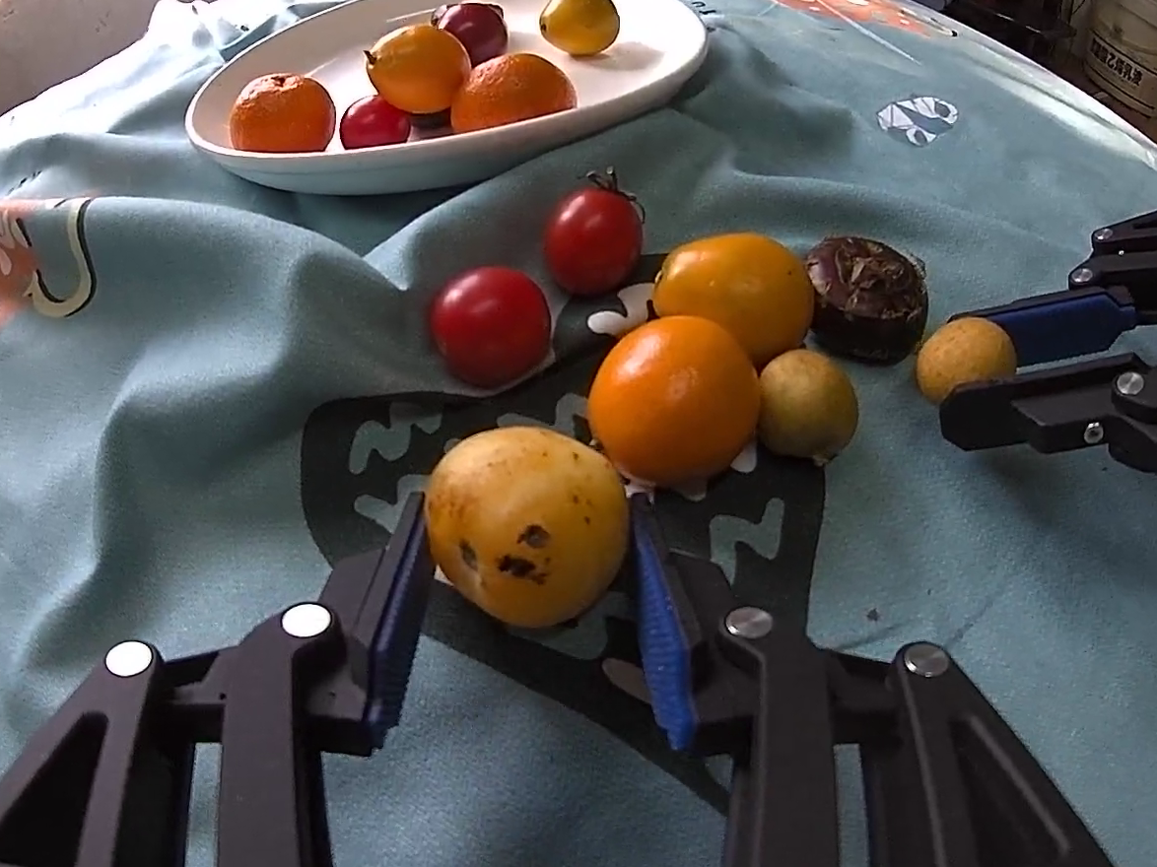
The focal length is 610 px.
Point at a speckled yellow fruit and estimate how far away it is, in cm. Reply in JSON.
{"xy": [527, 512], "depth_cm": 10.0}
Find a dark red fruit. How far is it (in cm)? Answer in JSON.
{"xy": [599, 224], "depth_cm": 16.7}
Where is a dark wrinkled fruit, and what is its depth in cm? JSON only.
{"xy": [872, 303], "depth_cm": 14.8}
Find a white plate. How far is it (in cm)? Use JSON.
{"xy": [659, 50], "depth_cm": 27.1}
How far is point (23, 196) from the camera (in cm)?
24.7
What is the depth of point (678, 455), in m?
0.122
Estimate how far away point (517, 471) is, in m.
0.107
